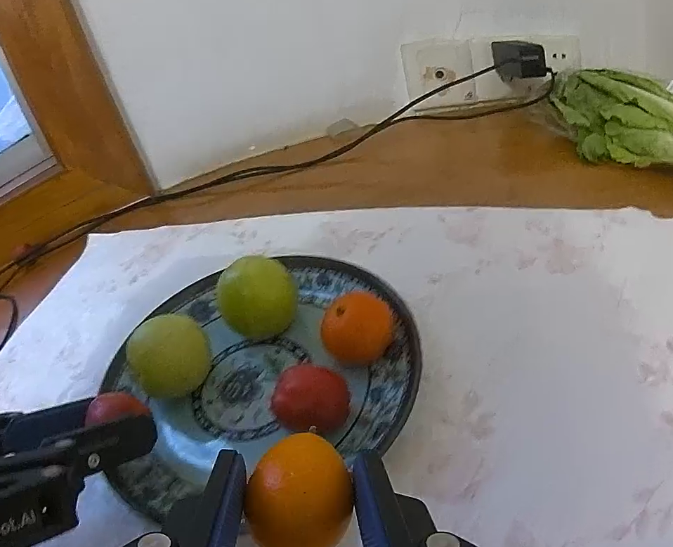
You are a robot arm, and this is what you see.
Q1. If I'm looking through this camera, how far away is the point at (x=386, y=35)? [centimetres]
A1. 46.3 centimetres.

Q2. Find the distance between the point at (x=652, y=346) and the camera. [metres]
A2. 0.183 metres.

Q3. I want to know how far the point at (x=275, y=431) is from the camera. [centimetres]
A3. 19.0 centimetres.

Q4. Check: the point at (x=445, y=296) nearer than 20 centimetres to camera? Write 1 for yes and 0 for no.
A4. 0

